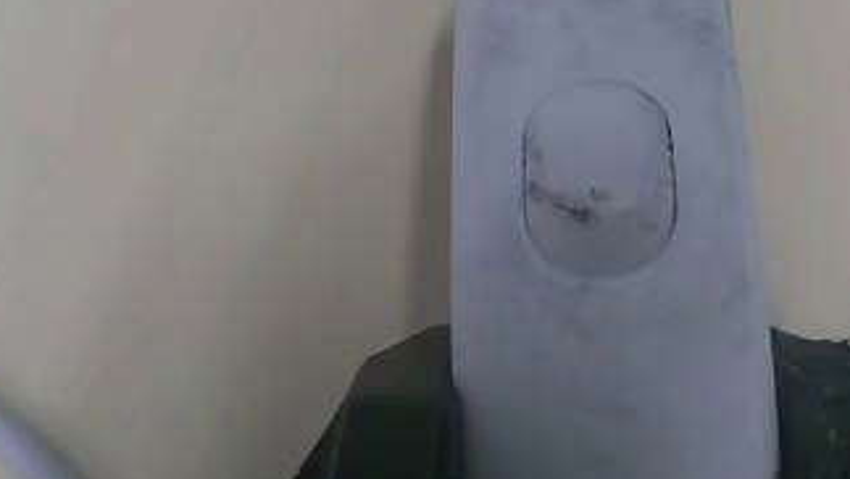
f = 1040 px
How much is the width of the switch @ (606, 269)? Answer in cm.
1.2 centimeters
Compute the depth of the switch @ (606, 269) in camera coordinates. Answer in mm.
78 millimeters
